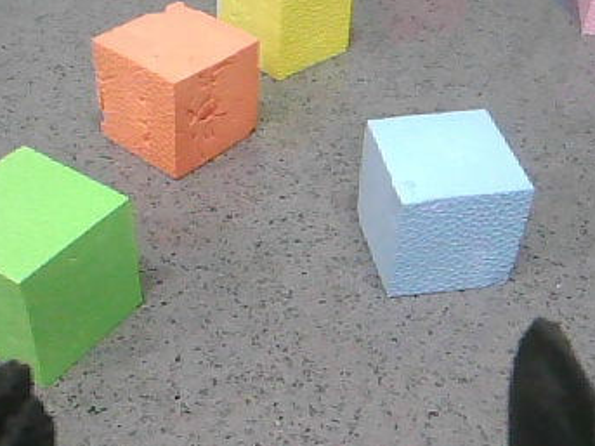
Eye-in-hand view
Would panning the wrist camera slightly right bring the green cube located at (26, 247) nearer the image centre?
no
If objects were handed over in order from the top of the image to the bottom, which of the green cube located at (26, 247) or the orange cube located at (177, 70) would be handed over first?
the orange cube
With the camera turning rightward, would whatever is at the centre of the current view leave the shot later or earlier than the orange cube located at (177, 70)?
later
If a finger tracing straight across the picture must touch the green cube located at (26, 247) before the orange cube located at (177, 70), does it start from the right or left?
left
